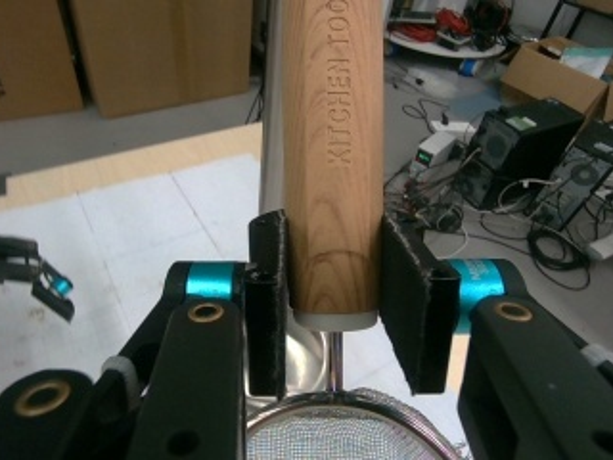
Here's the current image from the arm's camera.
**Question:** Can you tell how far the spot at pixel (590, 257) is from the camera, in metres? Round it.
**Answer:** ~1.6 m

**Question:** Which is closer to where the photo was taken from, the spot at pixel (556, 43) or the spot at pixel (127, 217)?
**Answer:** the spot at pixel (127, 217)

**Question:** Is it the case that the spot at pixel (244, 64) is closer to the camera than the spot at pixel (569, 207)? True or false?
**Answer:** false

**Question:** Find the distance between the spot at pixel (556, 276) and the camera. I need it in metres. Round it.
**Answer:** ~1.5 m

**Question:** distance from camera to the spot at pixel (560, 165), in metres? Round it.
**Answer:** ~1.6 m

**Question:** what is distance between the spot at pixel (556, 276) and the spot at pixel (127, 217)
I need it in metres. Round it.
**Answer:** ~1.5 m

